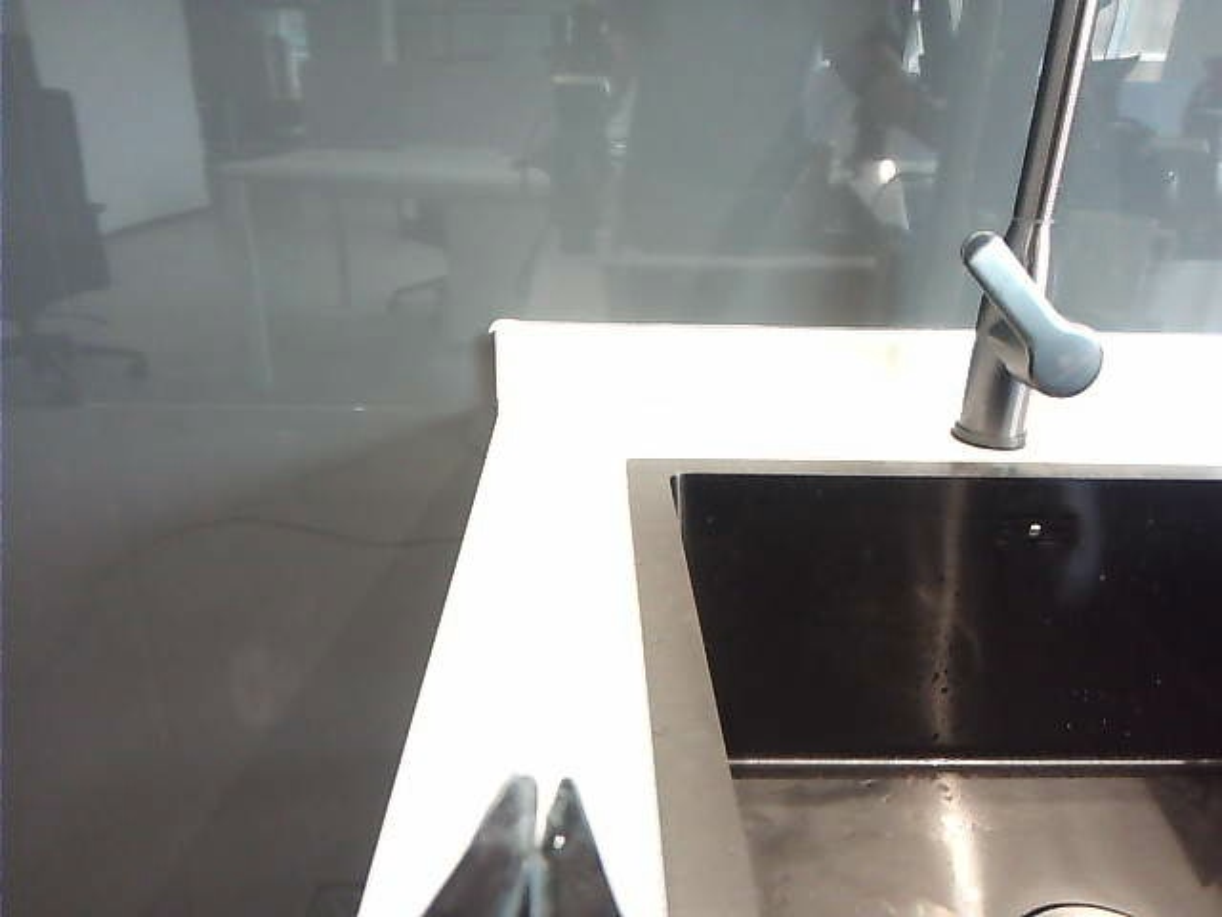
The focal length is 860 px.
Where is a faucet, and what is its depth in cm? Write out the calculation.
Location: (1028, 348)
Edge pixels: (1024, 444), (1045, 51)
Size in the image = √((1045 − 1024)² + (444 − 51)²) = 394 px
True size ≈ 23.9 cm
Distance from the camera = focal length × true size / size in the image = 860 × 23.9 / 394 = 52.2 cm
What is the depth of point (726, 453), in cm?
54.5
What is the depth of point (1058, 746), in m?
0.576
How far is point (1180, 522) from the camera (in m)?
0.522
